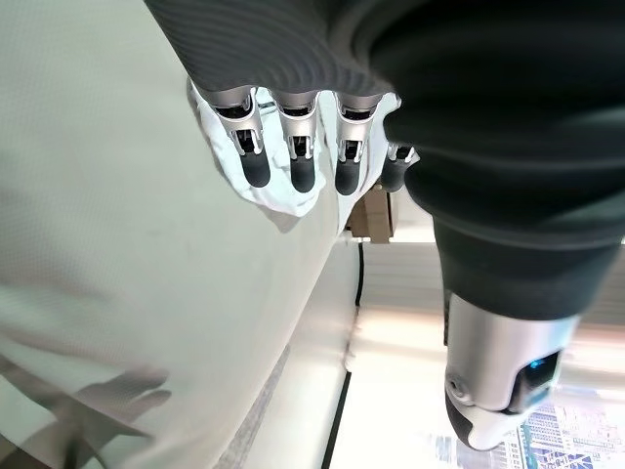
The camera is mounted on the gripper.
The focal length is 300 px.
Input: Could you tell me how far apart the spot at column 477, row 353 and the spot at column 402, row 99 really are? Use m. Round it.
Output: 0.07 metres
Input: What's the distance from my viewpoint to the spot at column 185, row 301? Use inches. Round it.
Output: 13 inches, roughly.
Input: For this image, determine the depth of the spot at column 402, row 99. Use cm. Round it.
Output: About 6 centimetres.
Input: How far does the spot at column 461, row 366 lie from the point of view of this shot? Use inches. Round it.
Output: Looks like 4 inches.
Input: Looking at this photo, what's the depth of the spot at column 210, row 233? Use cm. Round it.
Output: I'd say 35 centimetres.
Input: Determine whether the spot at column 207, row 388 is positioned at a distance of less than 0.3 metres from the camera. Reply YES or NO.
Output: NO
